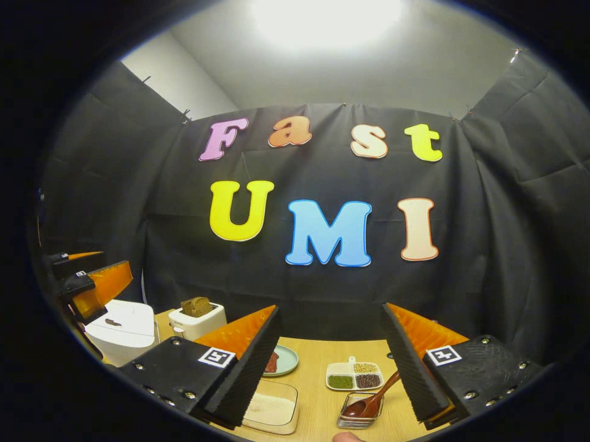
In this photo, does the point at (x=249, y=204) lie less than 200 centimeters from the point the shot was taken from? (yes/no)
yes
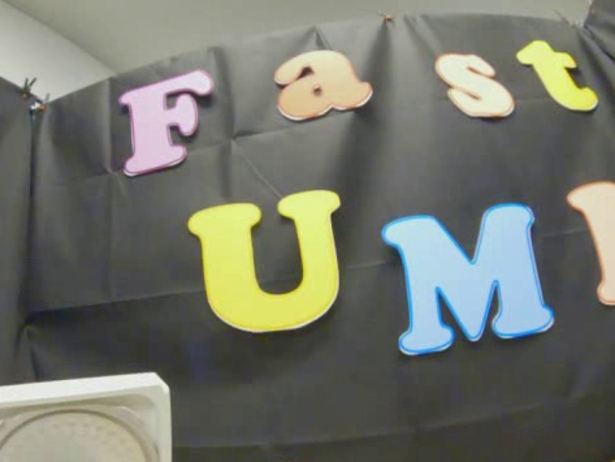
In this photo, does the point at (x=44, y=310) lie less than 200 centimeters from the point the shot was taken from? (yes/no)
yes
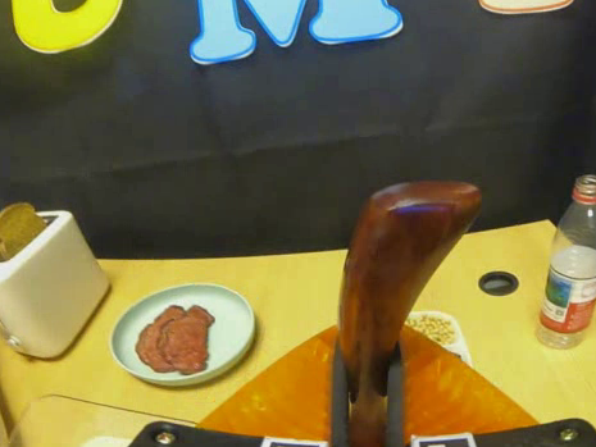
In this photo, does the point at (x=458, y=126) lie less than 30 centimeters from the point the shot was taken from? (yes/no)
no
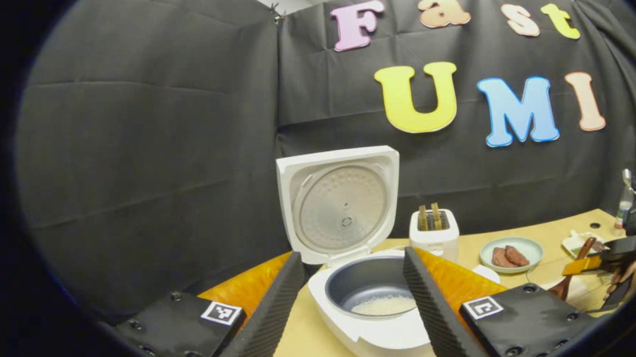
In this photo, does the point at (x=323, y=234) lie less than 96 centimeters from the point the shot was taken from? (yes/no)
yes
